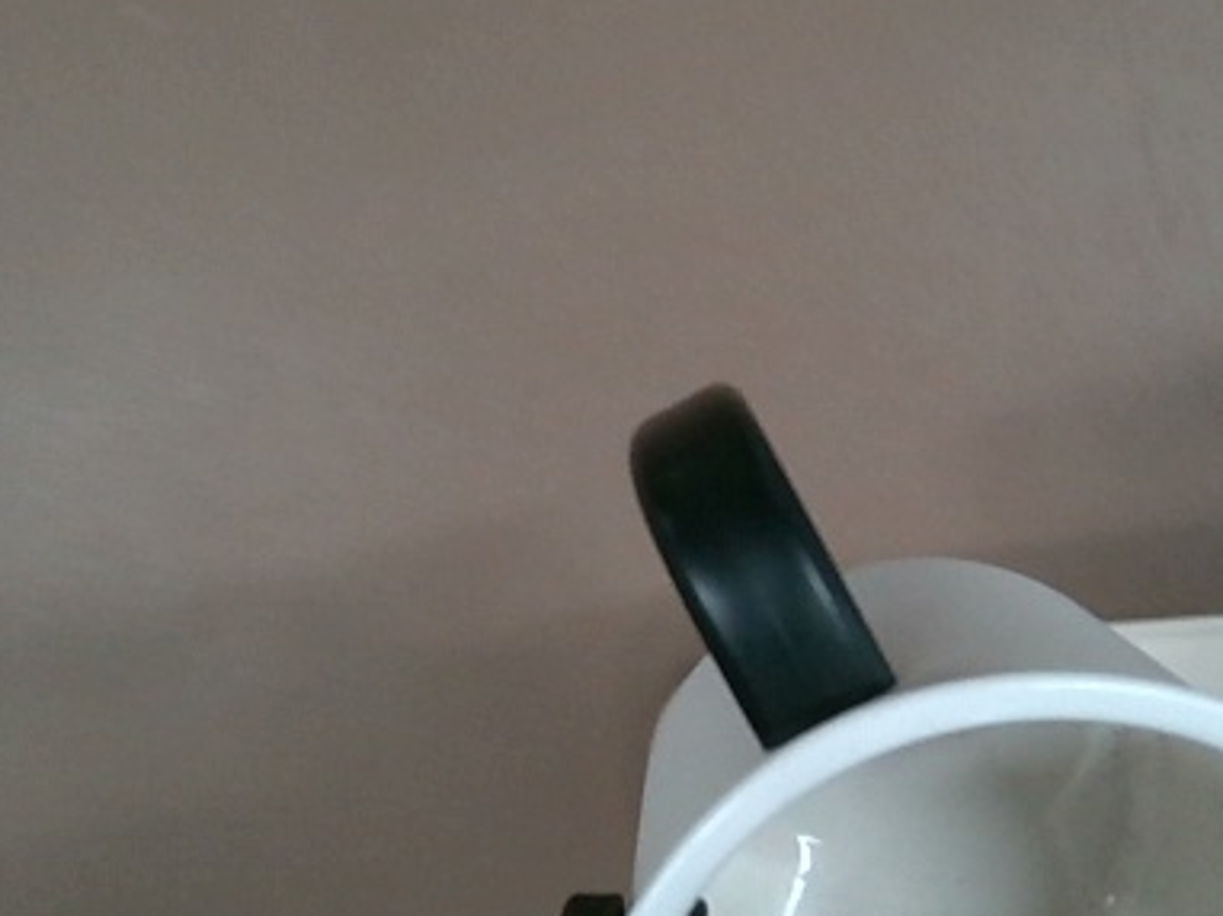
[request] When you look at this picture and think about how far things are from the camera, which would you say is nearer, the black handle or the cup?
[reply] The black handle
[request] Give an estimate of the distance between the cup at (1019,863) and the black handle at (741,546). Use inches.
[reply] Around 4 inches
